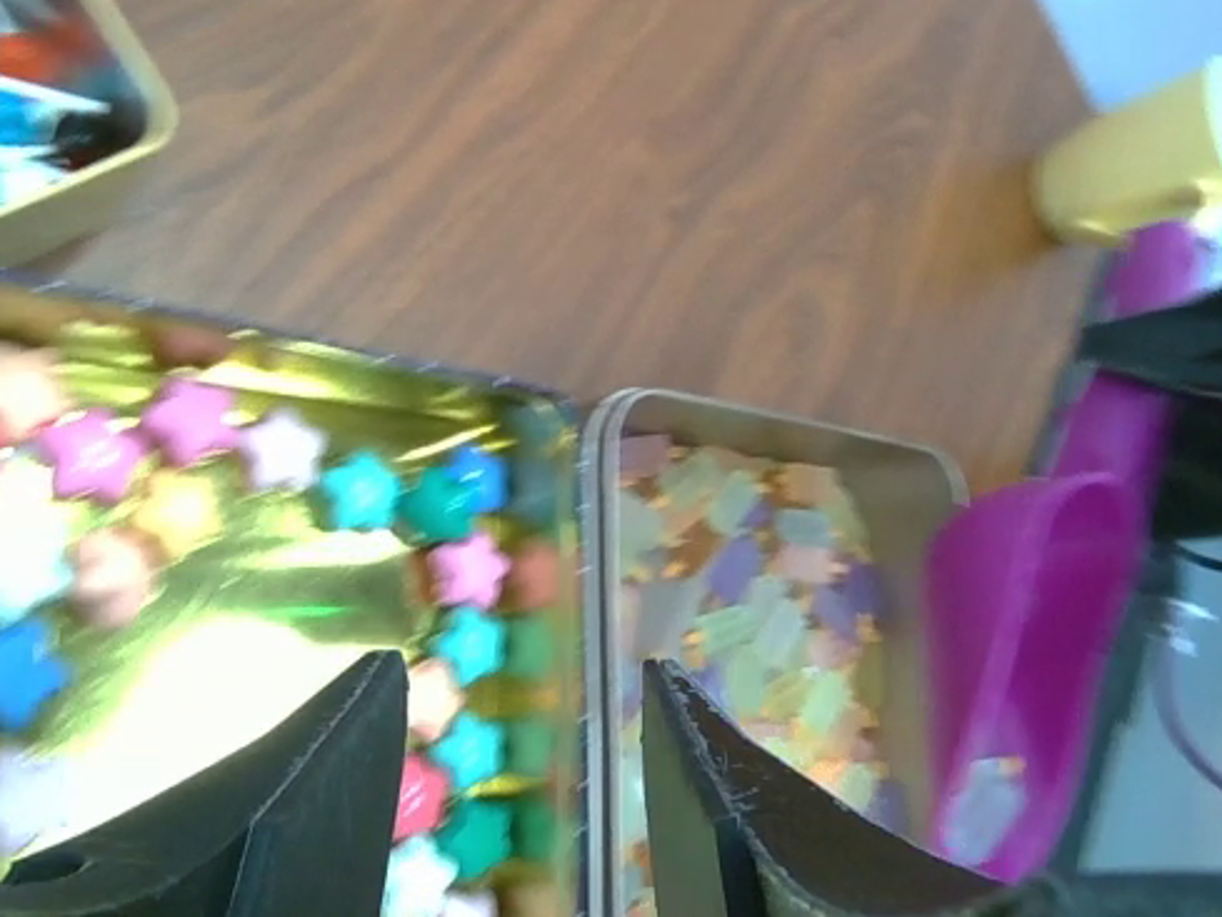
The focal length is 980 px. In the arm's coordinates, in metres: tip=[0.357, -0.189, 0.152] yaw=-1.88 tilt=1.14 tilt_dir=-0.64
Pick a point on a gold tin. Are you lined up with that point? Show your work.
Gold tin: pixel (28, 226)
Going straight down, the gripper lands at: (241, 684)
Error right in the picture ≈ -0.064 m
Error up in the picture ≈ 0.098 m
Picture right, in the arm's axes = (cos(yaw), sin(yaw)) = (cos(-1.88), sin(-1.88)) = (-0.304, -0.953)
Picture up, in the arm's axes = (-sin(yaw), cos(yaw)) = (0.953, -0.304)
Move = error right × picture right + error up × picture up = -0.064 × (-0.304, -0.953) + 0.098 × (0.953, -0.304) = (0.113, 0.031) m
New position = tip + move = (0.357, -0.189) + (0.113, 0.031) = (0.470, -0.158) m
Distance to move = √(0.113² + 0.031²) = 0.117 m
Lined up (within 0.02 m)? 0.117 ≥ 0.02, so no
